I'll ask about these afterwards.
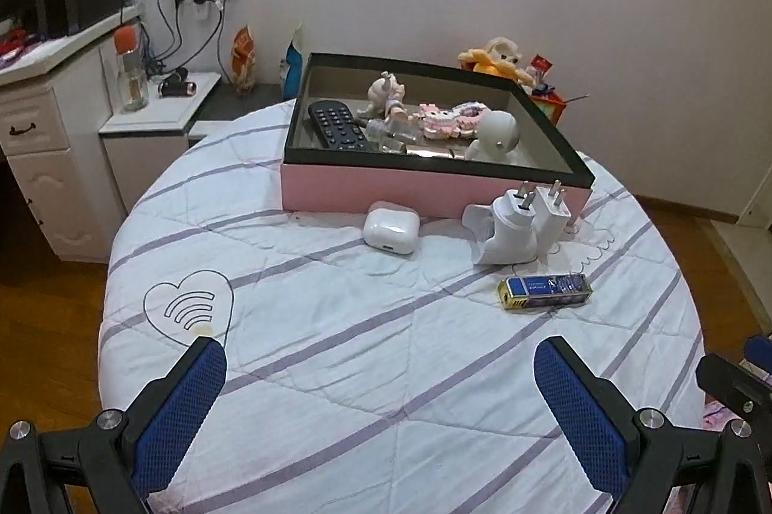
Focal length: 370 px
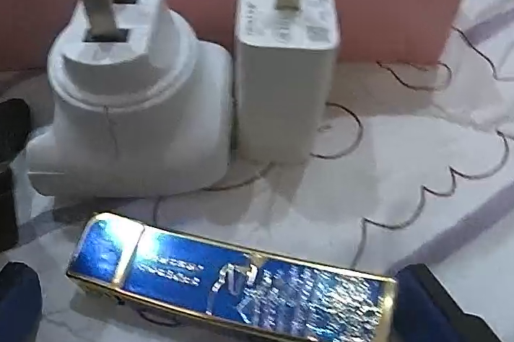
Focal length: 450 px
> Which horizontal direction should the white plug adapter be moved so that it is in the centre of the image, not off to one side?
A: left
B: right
B
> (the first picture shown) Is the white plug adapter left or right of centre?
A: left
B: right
B
